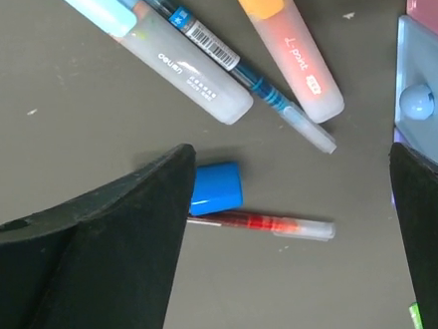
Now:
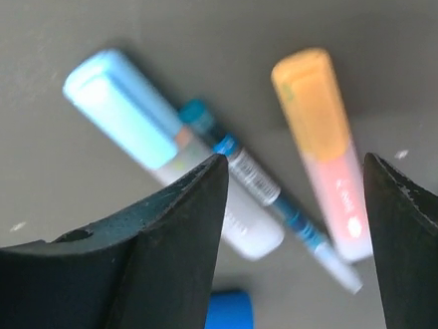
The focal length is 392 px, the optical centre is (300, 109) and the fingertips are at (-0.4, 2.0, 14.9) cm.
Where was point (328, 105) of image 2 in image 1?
out of view
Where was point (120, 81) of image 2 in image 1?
out of view
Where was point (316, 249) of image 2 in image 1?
[284, 112]
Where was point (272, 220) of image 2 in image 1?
[238, 85]
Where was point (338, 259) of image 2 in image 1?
[308, 120]
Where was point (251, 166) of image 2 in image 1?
[207, 36]
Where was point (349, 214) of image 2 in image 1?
[306, 73]
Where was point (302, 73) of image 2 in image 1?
out of view
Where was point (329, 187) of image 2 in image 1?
[279, 44]
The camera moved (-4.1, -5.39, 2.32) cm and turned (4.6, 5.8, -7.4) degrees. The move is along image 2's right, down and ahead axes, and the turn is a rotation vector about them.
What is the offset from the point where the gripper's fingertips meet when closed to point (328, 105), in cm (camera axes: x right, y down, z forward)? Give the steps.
Same point in image 1: out of view, so can't triangulate
Depth by eye ≈ 15.6 cm
Right of the camera = (x − centre x) × depth / focal length = (328 − 300) × 15.6 / 392 = 1.1 cm
Down from the camera = (y − centre y) × depth / focal length = (105 − 109) × 15.6 / 392 = -0.2 cm
From the fingertips = (right, down, depth) − fingertips = (1.1, -0.2, 15.6) − (-0.4, 2.0, 14.9) = (1.5, -2.2, 0.7) cm
If I closed now, would that point be between the fingertips? no
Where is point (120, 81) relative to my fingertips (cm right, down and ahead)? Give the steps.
Same point in image 1: out of view, so can't triangulate
Depth by eye ≈ 13.5 cm
Right of the camera = (x − centre x) × depth / focal length = (120 − 300) × 13.5 / 392 = -6.2 cm
Down from the camera = (y − centre y) × depth / focal length = (81 − 109) × 13.5 / 392 = -1.0 cm
From the fingertips = (right, down, depth) − fingertips = (-6.2, -1.0, 13.5) − (-0.4, 2.0, 14.9) = (-5.8, -3.0, -1.4) cm
If I closed now, would that point be between the fingertips? no
